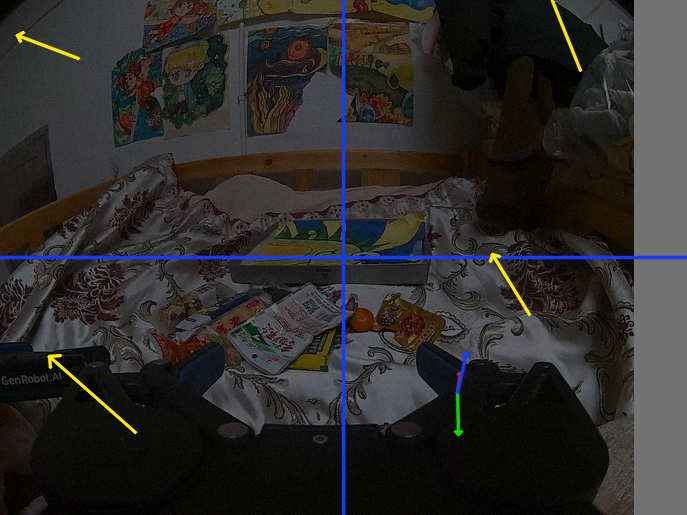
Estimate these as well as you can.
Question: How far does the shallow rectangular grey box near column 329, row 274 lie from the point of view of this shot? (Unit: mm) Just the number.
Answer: 459

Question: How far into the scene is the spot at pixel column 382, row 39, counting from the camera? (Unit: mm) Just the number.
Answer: 664

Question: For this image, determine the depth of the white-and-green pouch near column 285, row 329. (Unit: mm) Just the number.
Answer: 373

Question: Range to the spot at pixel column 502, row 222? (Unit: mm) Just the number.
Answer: 465

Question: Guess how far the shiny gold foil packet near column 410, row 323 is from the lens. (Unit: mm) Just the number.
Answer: 363

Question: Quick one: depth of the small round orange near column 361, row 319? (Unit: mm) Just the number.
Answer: 382

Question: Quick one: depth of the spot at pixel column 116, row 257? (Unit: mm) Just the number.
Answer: 491

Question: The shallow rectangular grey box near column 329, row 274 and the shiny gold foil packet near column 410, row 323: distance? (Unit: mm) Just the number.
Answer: 152

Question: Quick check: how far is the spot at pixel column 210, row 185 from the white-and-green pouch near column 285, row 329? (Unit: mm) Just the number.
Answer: 642

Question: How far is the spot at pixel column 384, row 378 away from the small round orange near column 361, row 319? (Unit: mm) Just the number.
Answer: 120

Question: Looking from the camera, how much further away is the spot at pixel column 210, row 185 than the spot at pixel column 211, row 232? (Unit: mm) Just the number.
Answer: 175

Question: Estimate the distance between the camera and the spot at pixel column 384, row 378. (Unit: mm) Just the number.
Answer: 269

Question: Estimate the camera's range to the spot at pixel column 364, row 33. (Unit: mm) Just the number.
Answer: 659

